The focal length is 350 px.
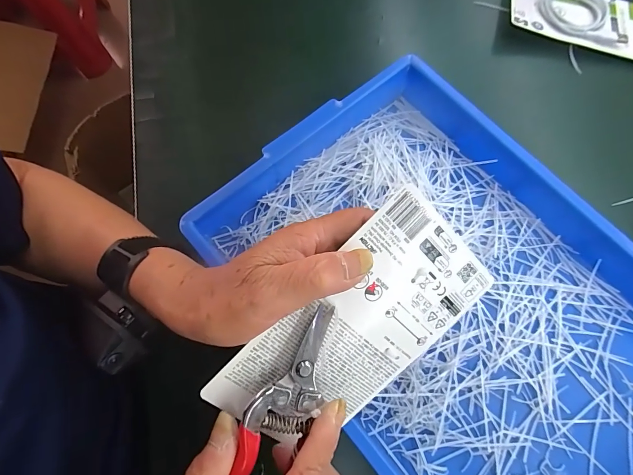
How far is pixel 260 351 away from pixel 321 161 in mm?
208

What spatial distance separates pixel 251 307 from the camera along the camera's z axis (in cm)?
19.2

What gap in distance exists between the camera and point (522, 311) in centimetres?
31.6

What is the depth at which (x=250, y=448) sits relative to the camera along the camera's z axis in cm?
20.6

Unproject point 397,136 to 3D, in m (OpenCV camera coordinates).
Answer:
(0.084, -0.105, 0.362)

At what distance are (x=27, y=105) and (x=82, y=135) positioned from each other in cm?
66.6

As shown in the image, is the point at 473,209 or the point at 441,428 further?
the point at 473,209

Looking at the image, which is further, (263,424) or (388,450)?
(388,450)

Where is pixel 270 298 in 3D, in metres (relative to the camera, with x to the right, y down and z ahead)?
(-0.025, 0.033, 0.190)

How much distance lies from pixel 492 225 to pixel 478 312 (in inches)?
3.35

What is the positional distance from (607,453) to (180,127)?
0.500m

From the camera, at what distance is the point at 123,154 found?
30.36 inches

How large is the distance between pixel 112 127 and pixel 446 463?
2.774 ft

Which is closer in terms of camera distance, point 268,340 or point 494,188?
point 268,340

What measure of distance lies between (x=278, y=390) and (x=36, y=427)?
0.136 m

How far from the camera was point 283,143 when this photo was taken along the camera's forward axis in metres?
0.320

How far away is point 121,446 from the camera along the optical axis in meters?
0.265

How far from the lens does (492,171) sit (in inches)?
13.82

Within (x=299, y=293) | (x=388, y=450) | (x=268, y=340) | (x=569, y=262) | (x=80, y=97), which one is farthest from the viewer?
(x=80, y=97)

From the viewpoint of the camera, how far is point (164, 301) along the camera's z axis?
0.223 metres

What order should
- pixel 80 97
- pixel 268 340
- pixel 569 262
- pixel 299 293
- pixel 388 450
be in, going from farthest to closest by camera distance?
pixel 80 97 > pixel 569 262 > pixel 388 450 > pixel 268 340 > pixel 299 293

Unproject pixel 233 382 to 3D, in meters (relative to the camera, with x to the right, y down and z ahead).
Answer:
(-0.051, 0.089, 0.217)

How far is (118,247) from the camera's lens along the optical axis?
10.17 inches
